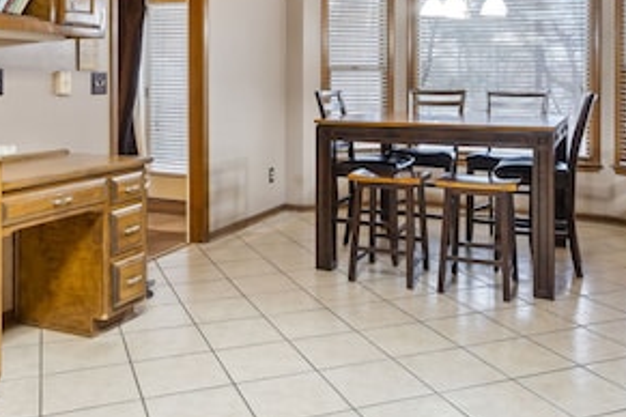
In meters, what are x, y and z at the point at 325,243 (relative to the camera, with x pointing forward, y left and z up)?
(4.26, -0.08, -0.21)

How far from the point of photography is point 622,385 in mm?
2727

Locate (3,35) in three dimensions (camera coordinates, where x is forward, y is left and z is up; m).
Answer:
(2.83, 1.37, 0.77)

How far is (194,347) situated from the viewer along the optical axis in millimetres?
3091

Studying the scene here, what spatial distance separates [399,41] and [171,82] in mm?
2161

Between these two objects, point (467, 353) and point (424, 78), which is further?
point (424, 78)

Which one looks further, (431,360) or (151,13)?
(151,13)

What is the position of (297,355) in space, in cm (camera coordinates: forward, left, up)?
(300, 7, -63)

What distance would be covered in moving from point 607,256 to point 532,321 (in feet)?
5.07

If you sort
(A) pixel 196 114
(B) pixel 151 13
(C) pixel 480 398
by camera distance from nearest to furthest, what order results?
1. (C) pixel 480 398
2. (A) pixel 196 114
3. (B) pixel 151 13

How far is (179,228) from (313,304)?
2.16 metres

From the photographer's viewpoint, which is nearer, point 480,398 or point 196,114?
point 480,398

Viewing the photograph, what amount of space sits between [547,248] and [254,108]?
2.66 metres

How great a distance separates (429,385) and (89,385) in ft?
4.39

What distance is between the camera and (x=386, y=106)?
19.9 ft

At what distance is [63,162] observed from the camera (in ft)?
10.4

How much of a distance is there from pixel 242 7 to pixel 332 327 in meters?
2.87

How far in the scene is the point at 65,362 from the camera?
292 centimetres

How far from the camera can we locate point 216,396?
262 centimetres

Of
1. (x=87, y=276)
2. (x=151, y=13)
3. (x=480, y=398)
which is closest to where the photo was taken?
(x=480, y=398)

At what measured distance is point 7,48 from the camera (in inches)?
120

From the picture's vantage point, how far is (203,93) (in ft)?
15.5

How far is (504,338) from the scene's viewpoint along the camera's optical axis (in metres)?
3.21
